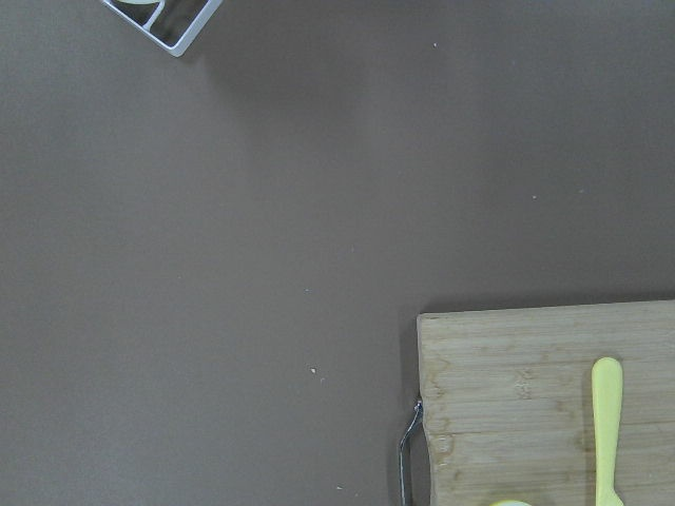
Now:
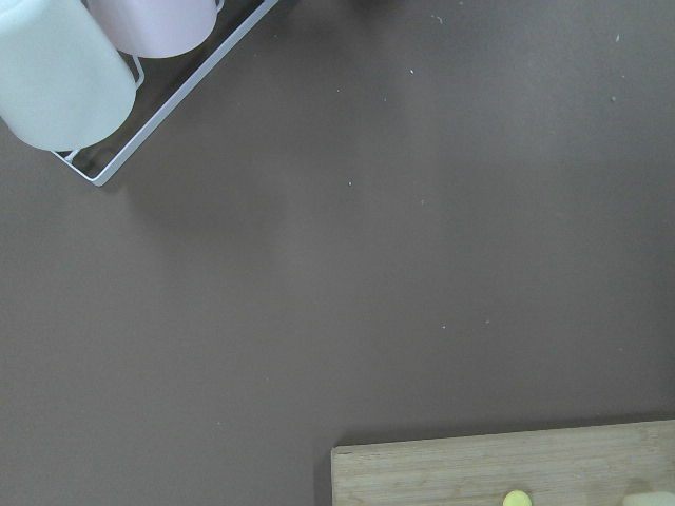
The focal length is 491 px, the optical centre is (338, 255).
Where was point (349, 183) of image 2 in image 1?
[434, 44]
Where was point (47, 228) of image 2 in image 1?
[132, 101]
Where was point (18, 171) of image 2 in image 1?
[98, 44]
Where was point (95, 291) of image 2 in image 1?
[182, 163]
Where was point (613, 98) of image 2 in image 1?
out of view
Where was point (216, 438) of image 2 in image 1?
[305, 303]
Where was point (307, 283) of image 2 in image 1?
[390, 152]
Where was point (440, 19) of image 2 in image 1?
out of view
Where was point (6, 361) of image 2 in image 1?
[106, 231]
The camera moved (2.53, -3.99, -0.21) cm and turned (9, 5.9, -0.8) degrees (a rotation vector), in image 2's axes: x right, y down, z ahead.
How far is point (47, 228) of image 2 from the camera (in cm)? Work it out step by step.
Same point in image 1: (132, 101)
Lens distortion: small
Corrected for the turn = (132, 101) rotated by (-9, -5.9, 0.8) degrees = (80, 174)
Disparity in y = 174 - 228 = -54 px
Pixels from centre = 174 - 255 = -81 px
Depth = (focal length * move down - pixels from centre * move ahead) / disparity = (491 * (-3.99) - (-81) * (-0.21)) / (-54) = (-1959.09 - 17.01) / (-54) = -1976.1 / (-54) = 36.6 cm
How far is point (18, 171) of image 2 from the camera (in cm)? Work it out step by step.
Same point in image 1: (98, 44)
Lens distortion: small
Corrected for the turn = (98, 44) rotated by (-9, -5.9, 0.8) degrees = (50, 118)
Disparity in y = 118 - 171 = -53 px
Pixels from centre = 118 - 255 = -137 px
Depth = (focal length * move down - pixels from centre * move ahead) / disparity = (491 * (-3.99) - (-137) * (-0.21)) / (-53) = (-1959.09 - 28.77) / (-53) = -1987.86 / (-53) = 37.5 cm
